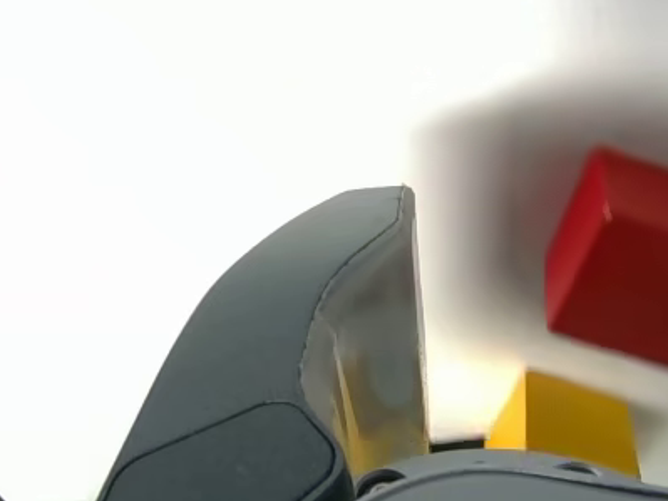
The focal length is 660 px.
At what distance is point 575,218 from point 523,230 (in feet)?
0.08

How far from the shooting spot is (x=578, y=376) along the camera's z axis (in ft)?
0.74

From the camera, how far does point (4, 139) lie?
0.755ft

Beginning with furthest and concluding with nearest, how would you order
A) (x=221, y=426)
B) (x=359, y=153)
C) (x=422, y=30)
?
(x=359, y=153) > (x=422, y=30) > (x=221, y=426)

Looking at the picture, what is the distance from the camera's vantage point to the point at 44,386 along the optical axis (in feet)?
0.98

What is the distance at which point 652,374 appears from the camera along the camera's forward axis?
0.713ft

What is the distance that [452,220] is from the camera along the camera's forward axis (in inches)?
8.06

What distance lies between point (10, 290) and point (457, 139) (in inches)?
7.35

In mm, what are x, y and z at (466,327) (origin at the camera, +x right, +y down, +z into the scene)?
(47, 27, 226)

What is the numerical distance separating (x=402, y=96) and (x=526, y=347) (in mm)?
99

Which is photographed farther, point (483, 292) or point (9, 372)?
point (9, 372)

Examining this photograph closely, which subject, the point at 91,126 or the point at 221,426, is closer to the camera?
the point at 221,426

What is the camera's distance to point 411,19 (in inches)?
6.90

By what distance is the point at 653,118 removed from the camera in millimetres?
172

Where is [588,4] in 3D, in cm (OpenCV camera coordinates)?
(6.5, -6.3, 16.2)

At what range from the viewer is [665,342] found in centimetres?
16.3

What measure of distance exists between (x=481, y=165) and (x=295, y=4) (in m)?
0.07

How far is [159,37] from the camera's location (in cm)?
19.7

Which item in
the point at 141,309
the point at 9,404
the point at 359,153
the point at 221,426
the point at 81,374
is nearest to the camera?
the point at 221,426

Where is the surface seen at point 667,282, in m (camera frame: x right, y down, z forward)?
(0.083, 0.008, 0.154)

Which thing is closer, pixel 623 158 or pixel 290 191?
pixel 623 158

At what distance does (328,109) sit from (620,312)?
100 millimetres

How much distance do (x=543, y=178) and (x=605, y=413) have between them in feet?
0.29
